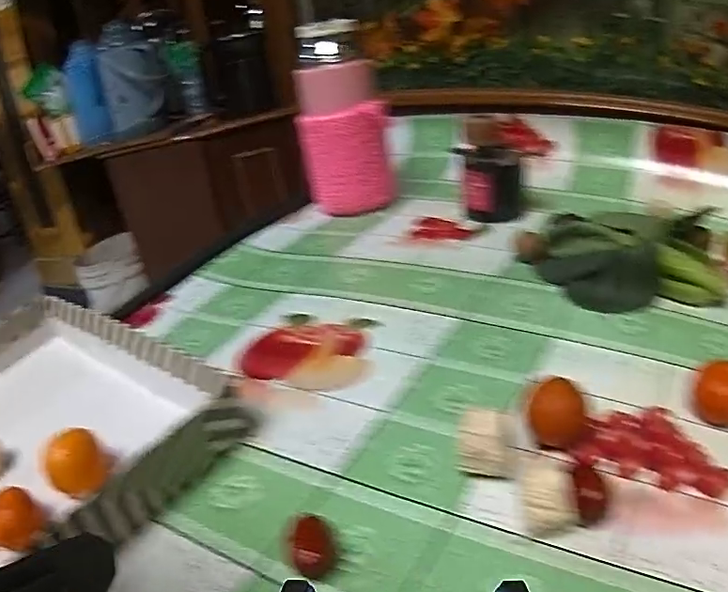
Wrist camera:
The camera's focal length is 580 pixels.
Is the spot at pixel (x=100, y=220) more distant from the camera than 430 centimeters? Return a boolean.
false
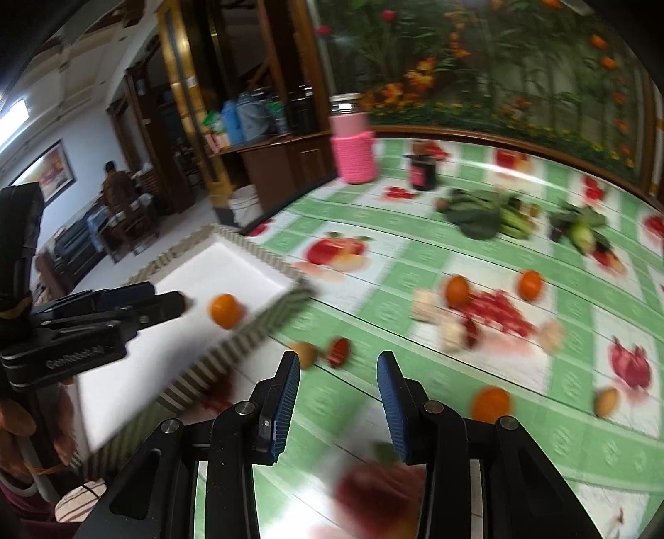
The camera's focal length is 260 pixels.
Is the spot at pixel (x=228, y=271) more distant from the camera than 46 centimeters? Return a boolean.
false
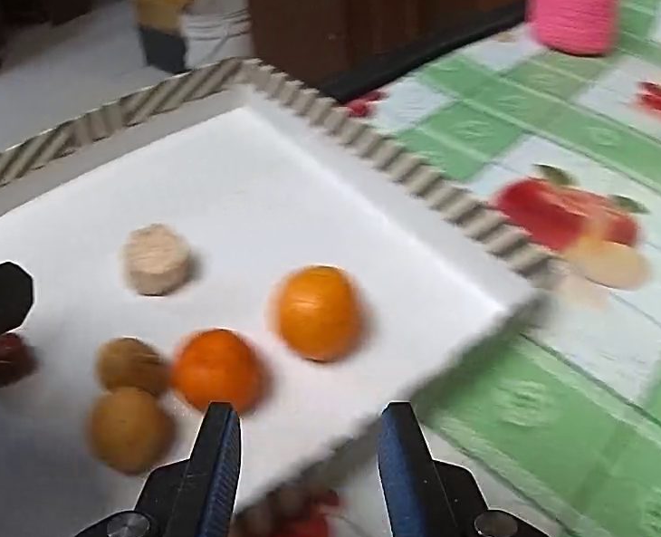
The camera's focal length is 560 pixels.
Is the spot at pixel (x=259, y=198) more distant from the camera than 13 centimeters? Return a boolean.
true
